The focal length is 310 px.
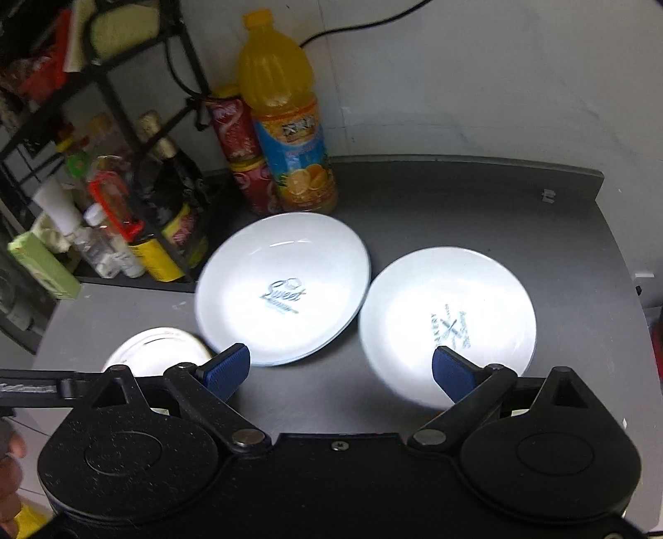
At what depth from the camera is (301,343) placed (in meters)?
0.29

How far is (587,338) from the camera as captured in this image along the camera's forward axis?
0.819ft

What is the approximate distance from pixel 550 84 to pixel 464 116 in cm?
13.0

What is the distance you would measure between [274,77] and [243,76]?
1.45 inches

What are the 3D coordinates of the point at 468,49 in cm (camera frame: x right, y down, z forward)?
(14.3, -25.3, 25.9)

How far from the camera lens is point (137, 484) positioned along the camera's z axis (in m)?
0.03

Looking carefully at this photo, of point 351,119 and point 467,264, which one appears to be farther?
point 351,119

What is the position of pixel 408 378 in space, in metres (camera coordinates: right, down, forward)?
(0.059, 0.094, 0.255)

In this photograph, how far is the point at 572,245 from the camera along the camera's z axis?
321 mm

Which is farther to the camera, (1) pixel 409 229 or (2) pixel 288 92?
(1) pixel 409 229

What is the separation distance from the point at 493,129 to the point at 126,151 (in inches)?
17.41

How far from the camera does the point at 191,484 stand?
0.04 m

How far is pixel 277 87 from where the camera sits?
26.0cm

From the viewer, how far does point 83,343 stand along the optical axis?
1.139ft

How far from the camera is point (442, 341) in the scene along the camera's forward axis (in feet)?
0.91

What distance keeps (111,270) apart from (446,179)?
1.770ft

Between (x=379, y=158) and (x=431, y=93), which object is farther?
(x=379, y=158)
